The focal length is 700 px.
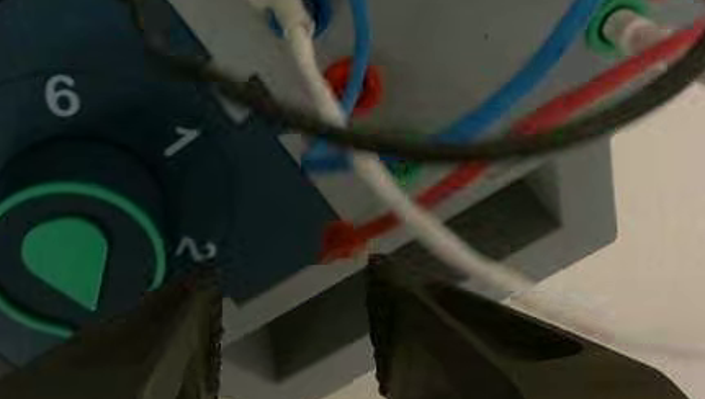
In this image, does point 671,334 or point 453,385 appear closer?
point 453,385

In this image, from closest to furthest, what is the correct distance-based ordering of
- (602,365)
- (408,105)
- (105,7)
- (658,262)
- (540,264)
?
(602,365) → (105,7) → (408,105) → (540,264) → (658,262)

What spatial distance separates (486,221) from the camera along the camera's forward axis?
204 millimetres

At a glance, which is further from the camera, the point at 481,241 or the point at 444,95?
the point at 481,241

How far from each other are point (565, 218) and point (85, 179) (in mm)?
124

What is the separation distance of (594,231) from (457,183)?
0.147 ft

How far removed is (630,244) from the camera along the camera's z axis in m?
0.327

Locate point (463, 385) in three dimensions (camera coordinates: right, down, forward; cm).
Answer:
(1.4, 2.4, 9.5)

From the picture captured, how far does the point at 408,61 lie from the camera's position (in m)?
0.159

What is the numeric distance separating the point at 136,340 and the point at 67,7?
0.079m

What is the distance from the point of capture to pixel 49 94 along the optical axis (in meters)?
0.144

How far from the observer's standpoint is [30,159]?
0.476 ft

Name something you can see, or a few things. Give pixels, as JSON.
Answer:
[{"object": "red wire", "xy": [337, 242]}]

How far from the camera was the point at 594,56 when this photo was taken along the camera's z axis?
168mm

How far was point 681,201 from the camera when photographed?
31.9cm

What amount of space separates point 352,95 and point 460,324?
64 millimetres

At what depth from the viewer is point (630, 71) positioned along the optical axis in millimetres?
170

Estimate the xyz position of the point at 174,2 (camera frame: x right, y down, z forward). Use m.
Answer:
(-0.037, -0.041, 0.140)
